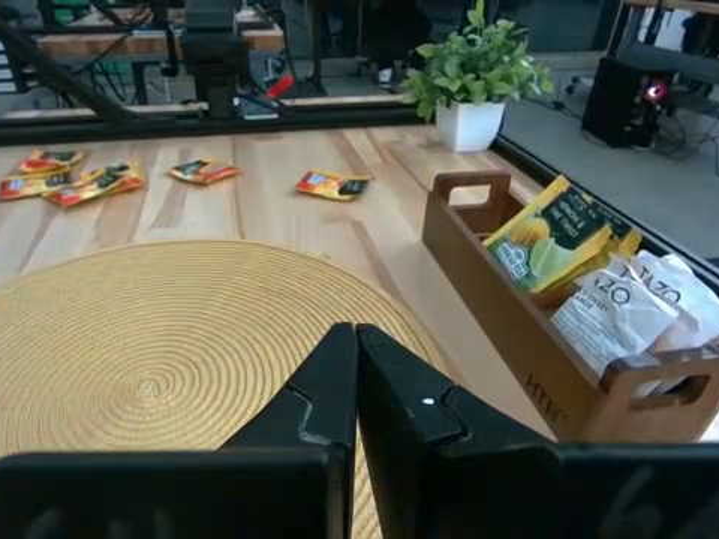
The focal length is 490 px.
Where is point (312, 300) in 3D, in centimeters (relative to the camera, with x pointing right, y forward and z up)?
(-3.8, 38.4, -2.4)

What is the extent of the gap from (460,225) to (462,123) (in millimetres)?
313

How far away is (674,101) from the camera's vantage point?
3.559 metres

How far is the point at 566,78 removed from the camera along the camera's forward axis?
4450 mm

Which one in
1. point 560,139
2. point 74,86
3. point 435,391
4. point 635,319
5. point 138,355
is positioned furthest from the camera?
point 560,139

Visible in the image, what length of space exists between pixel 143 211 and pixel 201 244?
10.3 centimetres

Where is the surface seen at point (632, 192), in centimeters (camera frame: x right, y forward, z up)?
(155.5, 289.9, 44.1)

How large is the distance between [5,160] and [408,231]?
53.4 cm

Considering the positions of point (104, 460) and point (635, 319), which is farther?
point (635, 319)

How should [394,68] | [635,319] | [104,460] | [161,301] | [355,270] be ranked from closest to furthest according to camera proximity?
[104,460] → [635,319] → [161,301] → [355,270] → [394,68]

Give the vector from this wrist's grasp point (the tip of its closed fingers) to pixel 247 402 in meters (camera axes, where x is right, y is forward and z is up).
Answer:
(-0.070, 0.187, -0.064)

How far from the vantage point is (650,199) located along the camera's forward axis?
2.835m

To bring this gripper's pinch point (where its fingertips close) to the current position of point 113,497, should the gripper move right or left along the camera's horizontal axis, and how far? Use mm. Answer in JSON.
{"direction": "left", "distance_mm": 19}

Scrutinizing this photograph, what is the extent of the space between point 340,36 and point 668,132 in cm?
264.2

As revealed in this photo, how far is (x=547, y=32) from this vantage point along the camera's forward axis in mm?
4640

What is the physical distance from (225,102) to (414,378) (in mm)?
706

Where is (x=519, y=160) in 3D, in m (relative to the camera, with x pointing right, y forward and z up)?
(0.208, 0.656, 0.143)

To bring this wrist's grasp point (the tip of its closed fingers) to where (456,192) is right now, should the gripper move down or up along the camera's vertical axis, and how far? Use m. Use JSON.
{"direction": "up", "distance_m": 0.095}

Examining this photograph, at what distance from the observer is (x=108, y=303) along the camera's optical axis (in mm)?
366

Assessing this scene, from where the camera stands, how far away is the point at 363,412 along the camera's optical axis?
0.298 feet

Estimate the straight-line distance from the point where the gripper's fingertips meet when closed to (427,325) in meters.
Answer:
0.266

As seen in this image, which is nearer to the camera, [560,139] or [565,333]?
[565,333]

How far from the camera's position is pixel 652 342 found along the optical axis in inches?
10.03

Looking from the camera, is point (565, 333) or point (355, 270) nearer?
point (565, 333)

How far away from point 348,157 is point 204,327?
1.208 feet

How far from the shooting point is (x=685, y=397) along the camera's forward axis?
10.53 inches

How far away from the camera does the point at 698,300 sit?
10.19 inches
